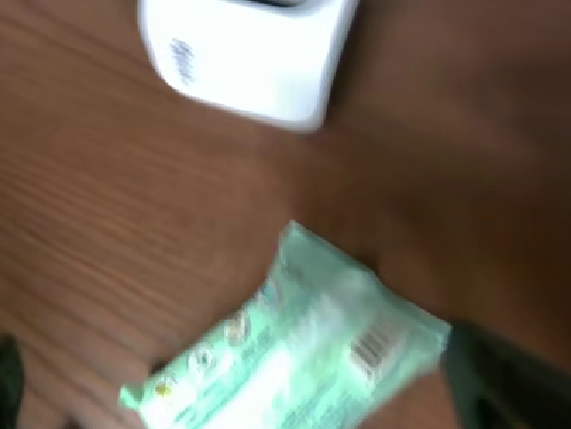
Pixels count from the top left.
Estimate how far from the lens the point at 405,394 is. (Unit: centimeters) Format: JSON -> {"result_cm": 20.5}
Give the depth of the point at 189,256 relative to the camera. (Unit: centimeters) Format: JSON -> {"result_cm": 22.1}
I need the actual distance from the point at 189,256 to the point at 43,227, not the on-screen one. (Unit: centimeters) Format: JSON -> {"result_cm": 8.2}
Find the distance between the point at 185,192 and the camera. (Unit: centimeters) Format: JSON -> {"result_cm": 22.9}
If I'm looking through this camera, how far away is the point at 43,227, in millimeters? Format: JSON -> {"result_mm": 227}
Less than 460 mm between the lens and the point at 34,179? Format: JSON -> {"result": true}
